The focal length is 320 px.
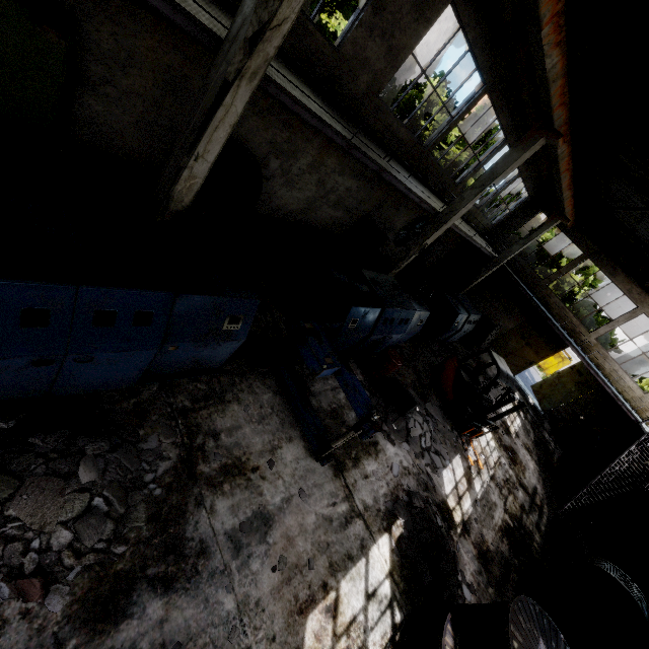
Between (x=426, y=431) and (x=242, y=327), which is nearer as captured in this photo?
(x=242, y=327)

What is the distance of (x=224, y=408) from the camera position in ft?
19.1

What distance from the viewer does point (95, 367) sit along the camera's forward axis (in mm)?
4121

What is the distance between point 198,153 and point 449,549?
9.20 m

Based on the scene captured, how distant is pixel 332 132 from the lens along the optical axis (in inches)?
269

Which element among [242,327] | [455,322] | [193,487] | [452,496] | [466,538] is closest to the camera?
[193,487]

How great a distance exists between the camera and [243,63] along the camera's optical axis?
14.7ft

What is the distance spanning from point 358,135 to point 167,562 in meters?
9.79

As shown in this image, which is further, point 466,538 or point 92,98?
point 466,538

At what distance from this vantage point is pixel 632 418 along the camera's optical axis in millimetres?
16578

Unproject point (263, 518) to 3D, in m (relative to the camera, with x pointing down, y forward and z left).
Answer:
(3.05, 5.10, 0.96)

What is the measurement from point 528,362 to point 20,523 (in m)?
24.9

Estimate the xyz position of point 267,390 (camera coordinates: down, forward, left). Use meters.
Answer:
(1.38, 6.73, 1.19)

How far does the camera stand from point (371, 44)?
8.09 meters

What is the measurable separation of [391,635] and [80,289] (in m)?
6.90

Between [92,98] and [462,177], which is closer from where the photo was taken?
[92,98]

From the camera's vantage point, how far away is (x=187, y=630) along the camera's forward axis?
3756 millimetres

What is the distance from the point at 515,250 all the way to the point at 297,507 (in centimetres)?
1912

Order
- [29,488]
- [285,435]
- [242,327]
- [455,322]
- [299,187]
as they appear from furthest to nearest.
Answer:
[455,322] → [299,187] → [285,435] → [242,327] → [29,488]

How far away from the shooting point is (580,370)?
21.2 meters

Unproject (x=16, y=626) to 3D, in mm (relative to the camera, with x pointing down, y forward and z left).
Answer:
(2796, 3008, 2853)

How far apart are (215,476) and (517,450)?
14062 mm

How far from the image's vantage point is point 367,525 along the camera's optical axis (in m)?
6.37
